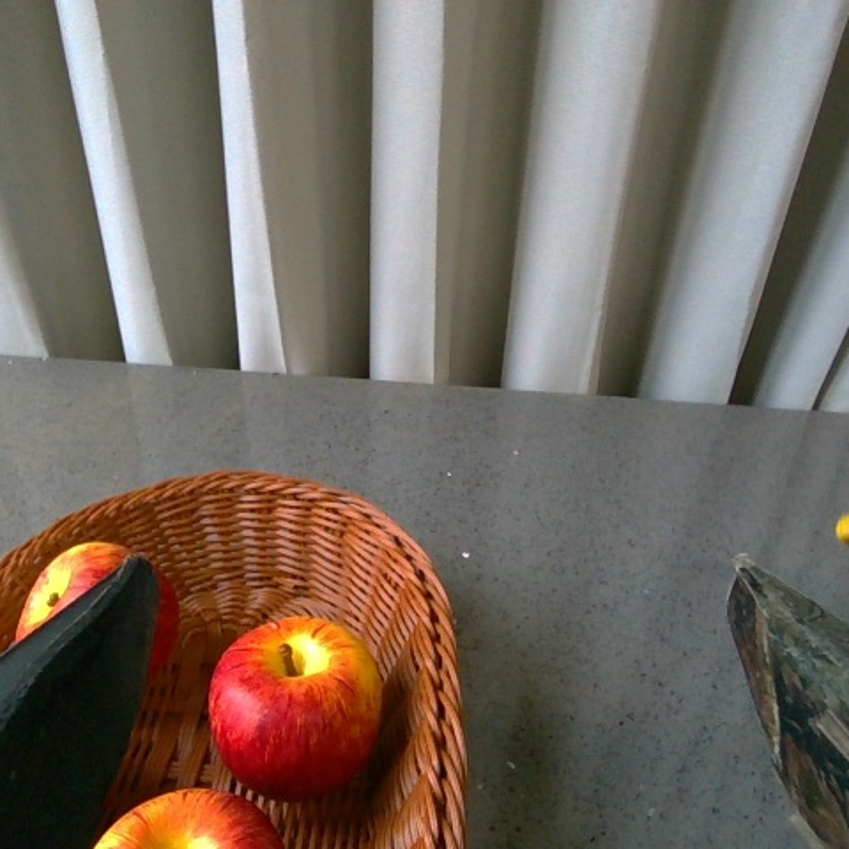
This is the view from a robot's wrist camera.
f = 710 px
The red apple near (296, 685) measures 7.0 cm across.
Checking the red apple near (296, 685) against the apple basket near (253, 547), the farther from the camera turns out to be the apple basket.
